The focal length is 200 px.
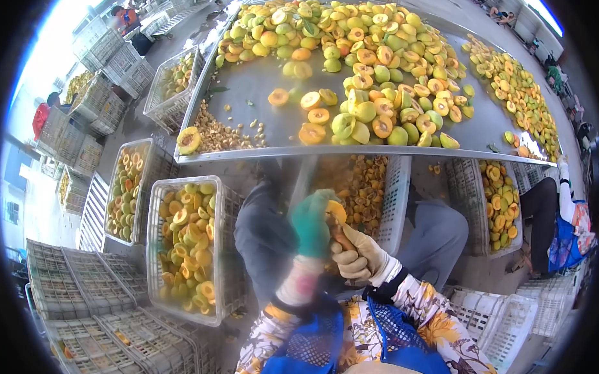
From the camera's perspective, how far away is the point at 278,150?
1.526 feet

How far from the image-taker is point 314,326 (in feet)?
0.94

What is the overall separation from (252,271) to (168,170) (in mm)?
819

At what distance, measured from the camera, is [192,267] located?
603 millimetres

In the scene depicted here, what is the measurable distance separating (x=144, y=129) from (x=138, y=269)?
1.10 meters

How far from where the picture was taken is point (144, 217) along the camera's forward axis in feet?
2.39

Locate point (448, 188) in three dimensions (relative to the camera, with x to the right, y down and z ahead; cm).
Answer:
(78.8, 0.6, 83.6)

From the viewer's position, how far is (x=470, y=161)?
67.5 cm

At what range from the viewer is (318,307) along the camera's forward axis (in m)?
0.35

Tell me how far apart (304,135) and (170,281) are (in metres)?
0.74

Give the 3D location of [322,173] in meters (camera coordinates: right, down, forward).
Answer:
(0.103, -0.061, 0.898)

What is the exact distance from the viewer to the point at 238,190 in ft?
3.10

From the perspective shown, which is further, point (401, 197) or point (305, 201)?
point (401, 197)

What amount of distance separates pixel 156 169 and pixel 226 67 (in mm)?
627

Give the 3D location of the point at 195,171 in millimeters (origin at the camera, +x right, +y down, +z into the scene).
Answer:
(-585, -88, 1001)

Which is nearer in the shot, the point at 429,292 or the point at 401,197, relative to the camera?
the point at 429,292

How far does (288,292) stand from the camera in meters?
0.32

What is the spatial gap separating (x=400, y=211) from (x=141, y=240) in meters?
1.11

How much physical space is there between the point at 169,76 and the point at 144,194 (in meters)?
0.96

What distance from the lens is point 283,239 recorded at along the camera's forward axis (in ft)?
1.55
